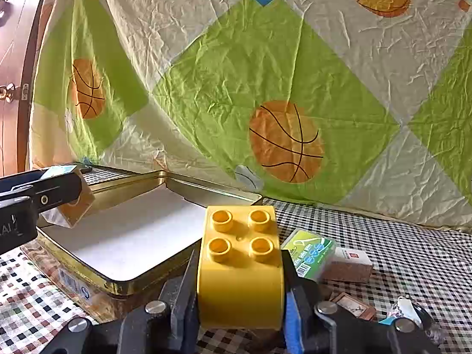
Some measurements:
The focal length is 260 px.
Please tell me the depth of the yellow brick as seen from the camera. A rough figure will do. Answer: around 9 cm
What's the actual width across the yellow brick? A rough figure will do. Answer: around 3 cm
